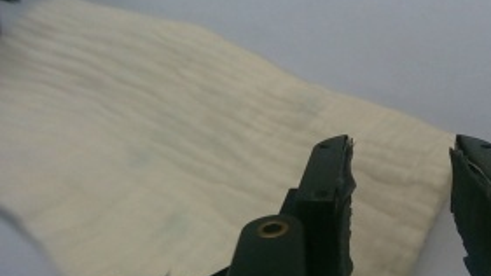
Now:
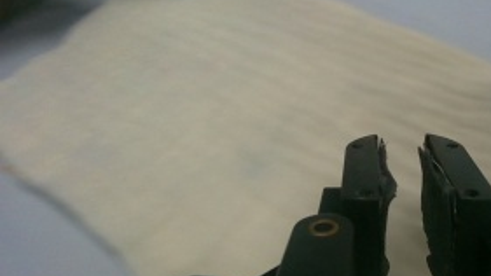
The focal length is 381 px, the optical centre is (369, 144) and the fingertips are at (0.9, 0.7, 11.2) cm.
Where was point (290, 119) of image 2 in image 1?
[165, 122]
